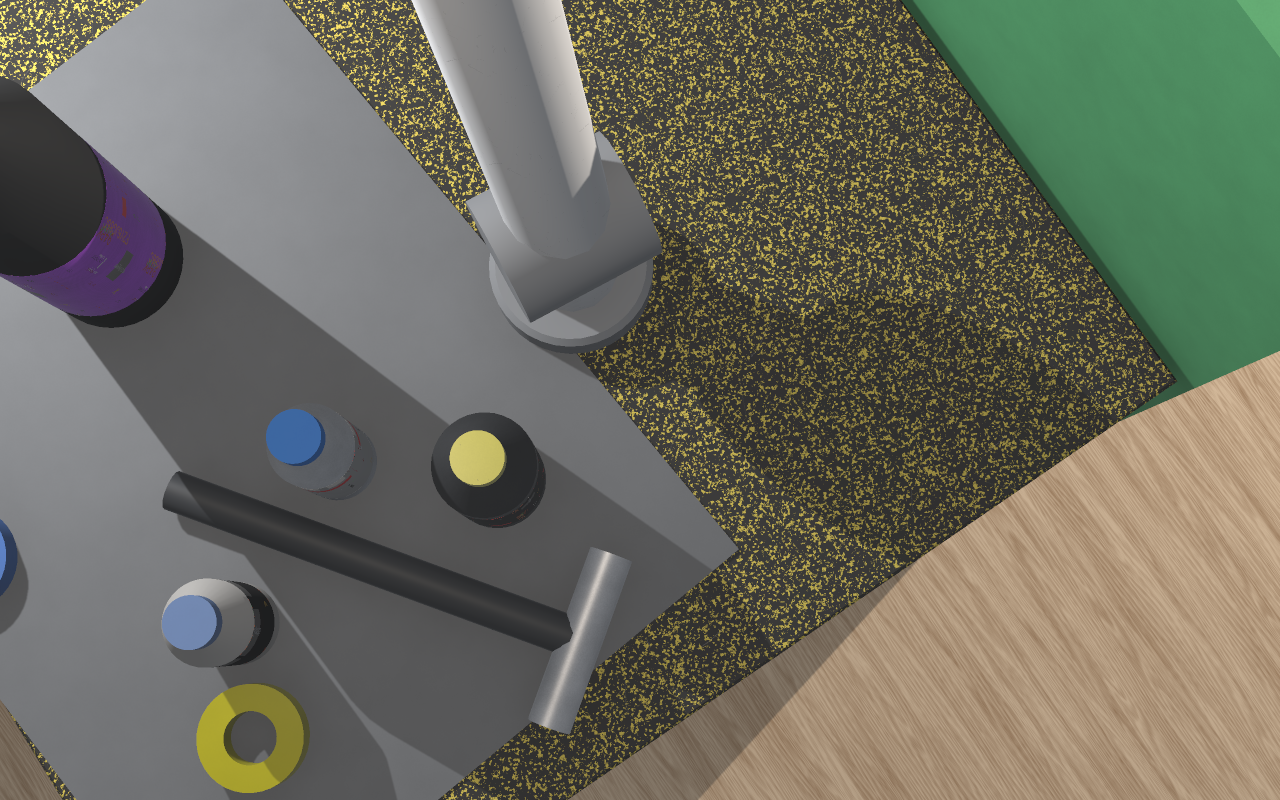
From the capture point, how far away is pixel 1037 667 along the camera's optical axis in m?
1.69

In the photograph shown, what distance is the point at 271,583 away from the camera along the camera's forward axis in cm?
104.0

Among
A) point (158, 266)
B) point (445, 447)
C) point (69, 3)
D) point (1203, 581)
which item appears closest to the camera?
point (445, 447)

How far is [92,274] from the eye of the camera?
3.101 ft

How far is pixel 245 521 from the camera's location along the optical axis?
3.346 ft

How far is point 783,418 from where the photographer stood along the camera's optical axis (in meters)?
1.06

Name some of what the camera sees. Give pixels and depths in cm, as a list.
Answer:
- bottle [488, 470]: 91.6 cm

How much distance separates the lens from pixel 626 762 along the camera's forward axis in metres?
1.68

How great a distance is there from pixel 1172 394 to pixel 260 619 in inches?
23.61

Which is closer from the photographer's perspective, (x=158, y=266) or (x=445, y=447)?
(x=445, y=447)

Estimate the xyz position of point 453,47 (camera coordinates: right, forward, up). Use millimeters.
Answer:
(-76, 688, 144)

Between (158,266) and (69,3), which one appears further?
(69,3)

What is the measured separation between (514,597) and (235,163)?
331mm

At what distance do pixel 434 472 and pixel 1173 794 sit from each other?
3.374 feet

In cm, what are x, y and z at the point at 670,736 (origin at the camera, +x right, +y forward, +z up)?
(3.0, 168.0, -33.6)

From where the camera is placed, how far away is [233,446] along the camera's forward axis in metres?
1.05

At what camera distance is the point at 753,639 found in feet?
3.40
